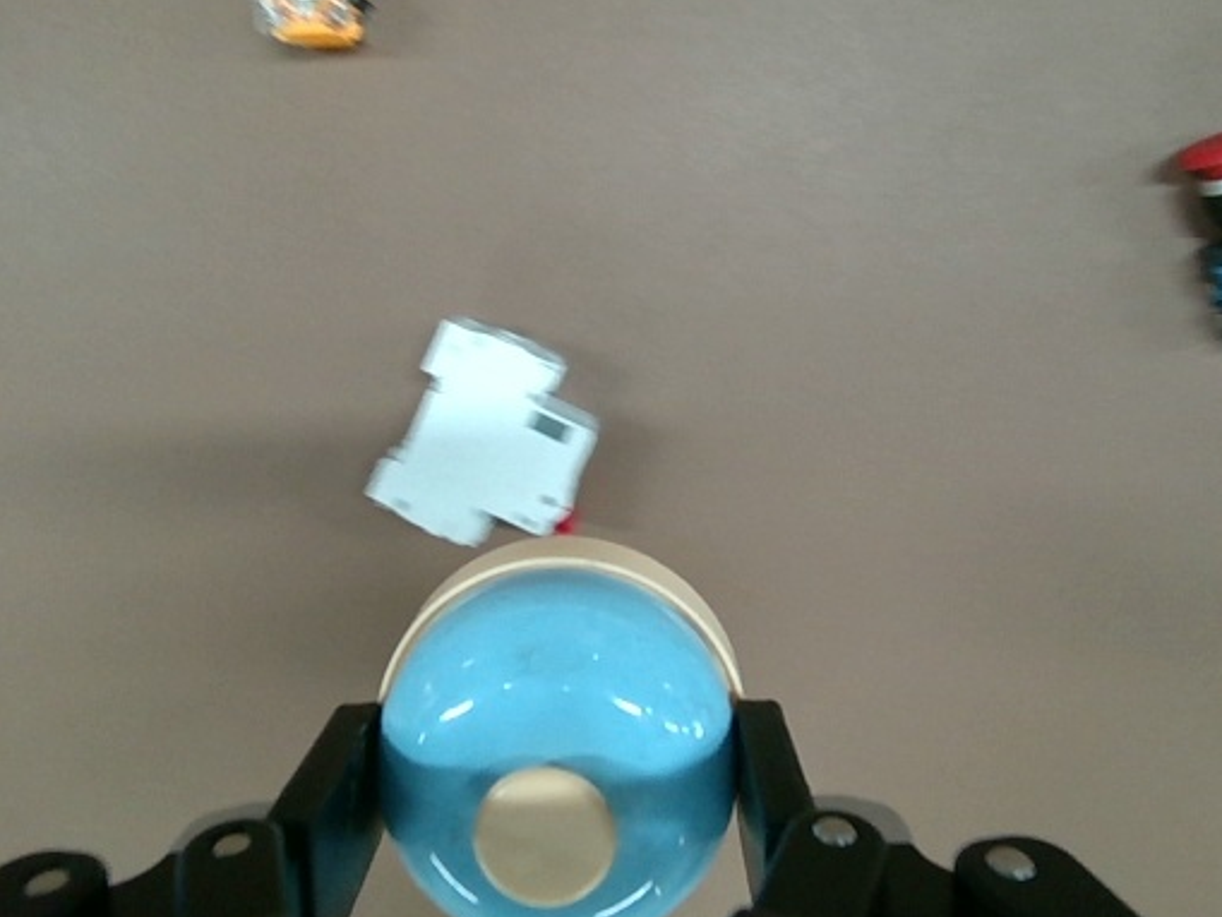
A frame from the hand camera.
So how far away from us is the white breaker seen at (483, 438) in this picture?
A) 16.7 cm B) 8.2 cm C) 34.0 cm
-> C)
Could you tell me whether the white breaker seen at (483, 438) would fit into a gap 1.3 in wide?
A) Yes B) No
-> B)
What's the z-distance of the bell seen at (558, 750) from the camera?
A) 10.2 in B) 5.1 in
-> B)
